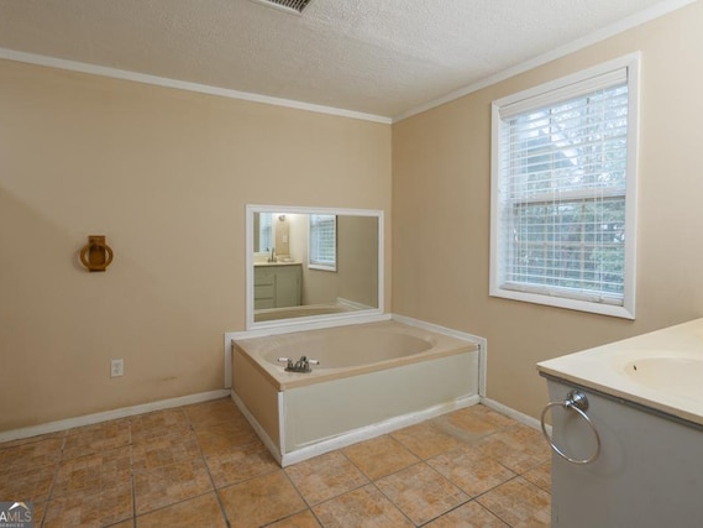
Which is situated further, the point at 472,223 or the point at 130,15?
the point at 472,223

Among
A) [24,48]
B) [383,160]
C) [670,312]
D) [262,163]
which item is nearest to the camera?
[670,312]

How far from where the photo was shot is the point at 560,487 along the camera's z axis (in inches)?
45.2

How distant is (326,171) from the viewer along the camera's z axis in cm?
331

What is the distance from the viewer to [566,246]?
228 cm

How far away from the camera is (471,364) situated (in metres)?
2.79

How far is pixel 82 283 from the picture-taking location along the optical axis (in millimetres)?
2486

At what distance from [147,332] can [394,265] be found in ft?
6.77

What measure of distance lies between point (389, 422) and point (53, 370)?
2097 millimetres

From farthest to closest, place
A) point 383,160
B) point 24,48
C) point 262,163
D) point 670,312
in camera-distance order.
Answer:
point 383,160 > point 262,163 > point 24,48 > point 670,312

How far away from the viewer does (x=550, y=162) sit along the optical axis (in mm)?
2342

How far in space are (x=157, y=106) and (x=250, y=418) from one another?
7.09ft

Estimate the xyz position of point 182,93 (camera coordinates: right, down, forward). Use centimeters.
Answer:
(-117, -118, 272)

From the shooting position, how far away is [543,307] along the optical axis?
2.39 metres

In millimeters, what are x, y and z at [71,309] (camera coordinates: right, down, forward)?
(-1758, 286, 2460)

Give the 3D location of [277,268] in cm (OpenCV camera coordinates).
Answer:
(-60, 4, 317)

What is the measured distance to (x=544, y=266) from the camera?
2420 millimetres

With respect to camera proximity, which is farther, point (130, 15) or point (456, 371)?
point (456, 371)

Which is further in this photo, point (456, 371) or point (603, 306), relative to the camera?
point (456, 371)

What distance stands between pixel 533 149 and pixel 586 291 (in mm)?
914

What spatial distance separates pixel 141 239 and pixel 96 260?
291 millimetres

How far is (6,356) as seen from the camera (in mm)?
2303

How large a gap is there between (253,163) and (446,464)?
2387 millimetres
